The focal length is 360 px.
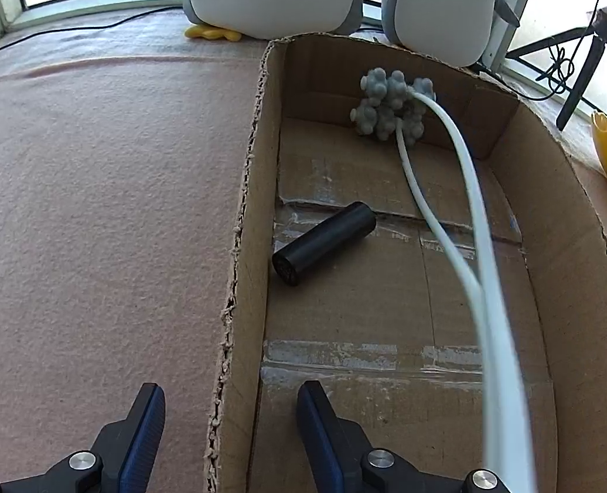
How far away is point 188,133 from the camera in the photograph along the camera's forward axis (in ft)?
0.682

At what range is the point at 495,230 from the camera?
198mm

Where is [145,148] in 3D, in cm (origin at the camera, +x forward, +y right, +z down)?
(19.5, -9.0, -6.1)

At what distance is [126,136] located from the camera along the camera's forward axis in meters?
0.200

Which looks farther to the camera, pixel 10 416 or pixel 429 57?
pixel 429 57

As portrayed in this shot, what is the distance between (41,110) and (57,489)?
271 mm

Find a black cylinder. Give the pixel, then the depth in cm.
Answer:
[324, 243], 15.2 cm

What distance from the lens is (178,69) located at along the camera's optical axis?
25.8 cm

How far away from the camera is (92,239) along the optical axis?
6.02 inches

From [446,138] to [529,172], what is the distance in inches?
2.48

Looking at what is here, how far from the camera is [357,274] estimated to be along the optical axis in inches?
6.40

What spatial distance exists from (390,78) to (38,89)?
27.7 cm

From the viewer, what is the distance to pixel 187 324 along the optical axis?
13.8cm

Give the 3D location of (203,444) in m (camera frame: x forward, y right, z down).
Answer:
(0.113, -0.034, 0.071)

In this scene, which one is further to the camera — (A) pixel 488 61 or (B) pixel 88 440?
(A) pixel 488 61

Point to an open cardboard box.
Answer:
(590, 284)

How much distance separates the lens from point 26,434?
0.314 ft

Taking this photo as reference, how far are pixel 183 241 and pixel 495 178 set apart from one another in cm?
21.1

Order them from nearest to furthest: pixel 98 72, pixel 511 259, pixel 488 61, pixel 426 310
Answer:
pixel 426 310 < pixel 511 259 < pixel 98 72 < pixel 488 61
